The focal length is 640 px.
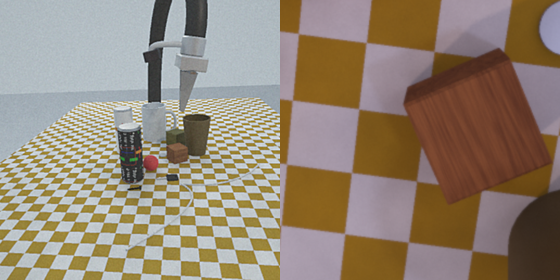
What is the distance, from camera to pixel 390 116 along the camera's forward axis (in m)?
0.268

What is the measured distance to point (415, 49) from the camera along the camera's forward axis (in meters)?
0.261

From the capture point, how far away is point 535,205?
0.267 meters

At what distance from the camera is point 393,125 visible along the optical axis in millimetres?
269

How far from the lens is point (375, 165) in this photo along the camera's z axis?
27.3cm
